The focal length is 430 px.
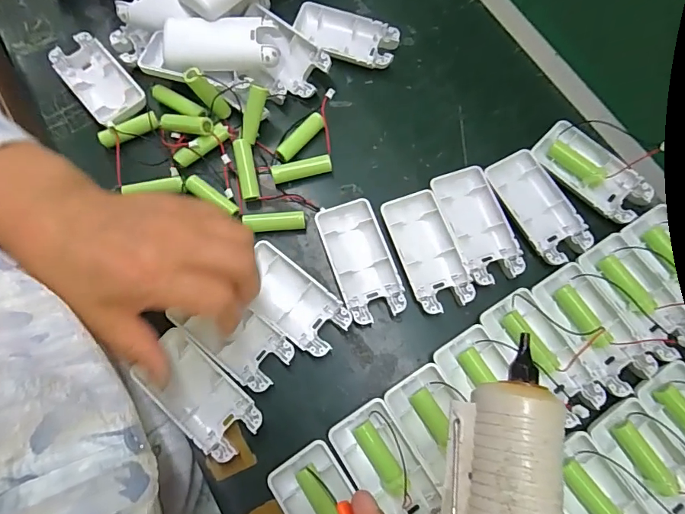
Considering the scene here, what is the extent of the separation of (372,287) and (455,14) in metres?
0.281

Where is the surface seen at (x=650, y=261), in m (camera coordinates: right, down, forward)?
(0.234, 0.003, 0.329)

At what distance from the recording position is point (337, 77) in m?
0.391

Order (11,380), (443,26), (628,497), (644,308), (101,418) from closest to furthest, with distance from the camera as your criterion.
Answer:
(11,380), (101,418), (628,497), (644,308), (443,26)

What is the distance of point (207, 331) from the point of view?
0.325 meters

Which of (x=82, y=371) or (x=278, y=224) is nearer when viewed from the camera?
(x=82, y=371)

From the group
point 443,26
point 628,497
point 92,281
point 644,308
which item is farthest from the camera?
point 443,26

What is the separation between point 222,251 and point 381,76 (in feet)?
0.776

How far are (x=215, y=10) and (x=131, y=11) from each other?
77 mm

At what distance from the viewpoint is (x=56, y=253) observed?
23.5 cm

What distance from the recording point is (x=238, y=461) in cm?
30.3

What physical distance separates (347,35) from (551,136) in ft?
0.675

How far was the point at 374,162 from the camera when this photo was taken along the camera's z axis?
373mm

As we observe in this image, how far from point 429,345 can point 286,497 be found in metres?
0.144

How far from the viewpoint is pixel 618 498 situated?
0.937 feet

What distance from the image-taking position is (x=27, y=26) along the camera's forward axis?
16.06 inches

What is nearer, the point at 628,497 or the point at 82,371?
the point at 82,371

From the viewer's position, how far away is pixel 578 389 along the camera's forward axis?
0.308 meters

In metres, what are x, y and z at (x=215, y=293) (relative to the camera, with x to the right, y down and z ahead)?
(-0.074, 0.022, 0.252)

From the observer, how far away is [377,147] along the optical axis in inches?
14.83

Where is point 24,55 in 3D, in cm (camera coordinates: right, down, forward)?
(-29.0, -18.4, 39.4)

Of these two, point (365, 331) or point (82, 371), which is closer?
point (82, 371)

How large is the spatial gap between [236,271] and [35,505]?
141 mm
